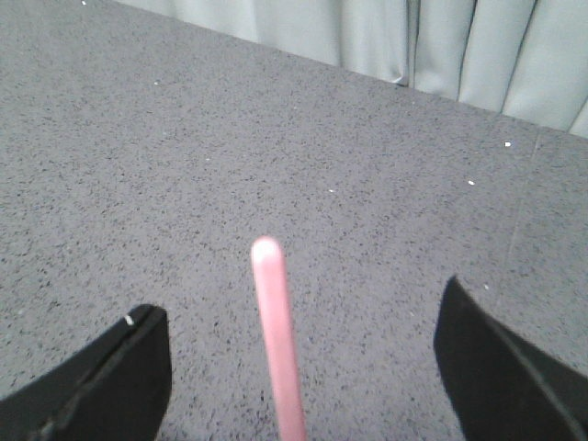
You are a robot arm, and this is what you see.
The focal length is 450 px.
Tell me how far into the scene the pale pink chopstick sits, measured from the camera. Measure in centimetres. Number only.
11.0

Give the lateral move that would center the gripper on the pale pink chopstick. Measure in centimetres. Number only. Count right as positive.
-0.7

